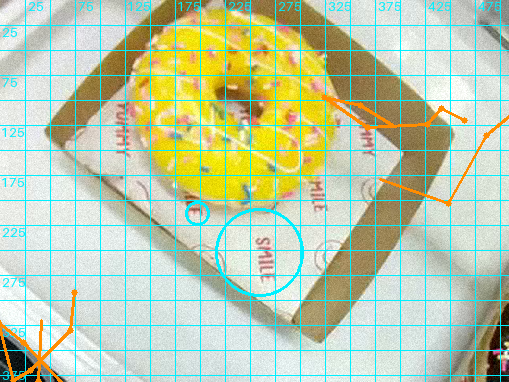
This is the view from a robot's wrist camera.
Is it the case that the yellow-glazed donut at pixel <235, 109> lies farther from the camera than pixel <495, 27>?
No.
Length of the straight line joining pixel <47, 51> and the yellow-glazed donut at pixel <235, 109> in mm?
95mm.
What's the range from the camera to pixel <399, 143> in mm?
293mm.
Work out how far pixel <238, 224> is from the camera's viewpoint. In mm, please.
260mm.
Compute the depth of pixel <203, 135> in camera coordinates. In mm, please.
234mm.
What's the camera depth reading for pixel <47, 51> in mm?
260mm.
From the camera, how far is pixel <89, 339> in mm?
221mm.
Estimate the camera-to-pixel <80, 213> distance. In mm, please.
248mm.
